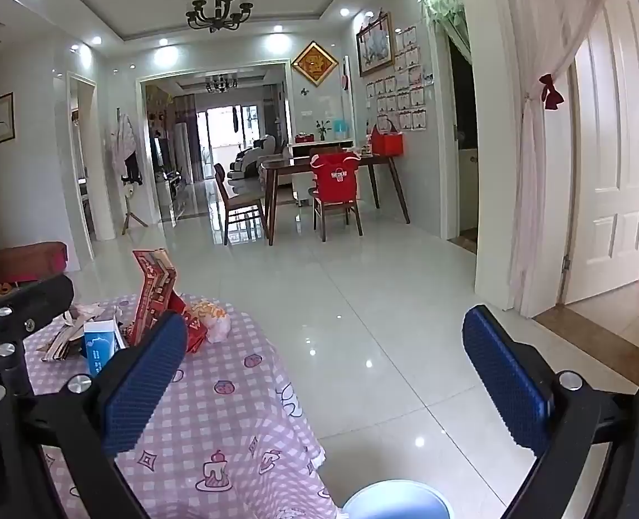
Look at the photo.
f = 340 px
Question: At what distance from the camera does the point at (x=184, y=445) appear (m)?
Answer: Around 0.3 m.

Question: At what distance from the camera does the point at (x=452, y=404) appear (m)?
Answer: Around 1.2 m.

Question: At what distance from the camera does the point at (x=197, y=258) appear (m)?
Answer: Around 3.0 m.

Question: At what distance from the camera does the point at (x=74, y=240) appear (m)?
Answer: Around 2.6 m.

